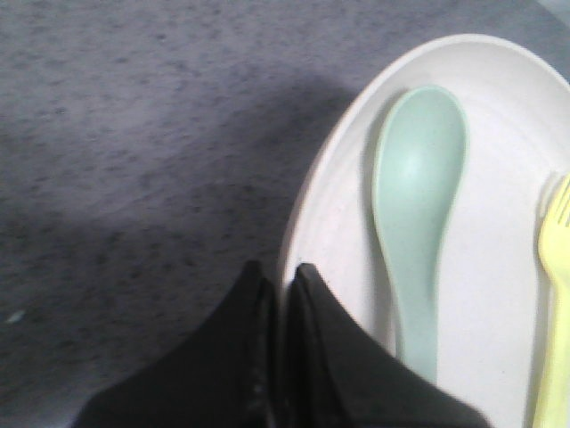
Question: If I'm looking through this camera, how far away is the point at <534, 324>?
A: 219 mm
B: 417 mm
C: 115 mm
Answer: A

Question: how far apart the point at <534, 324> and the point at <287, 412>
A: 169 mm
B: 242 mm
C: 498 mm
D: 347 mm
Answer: A

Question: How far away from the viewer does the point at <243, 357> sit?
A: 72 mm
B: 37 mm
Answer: A

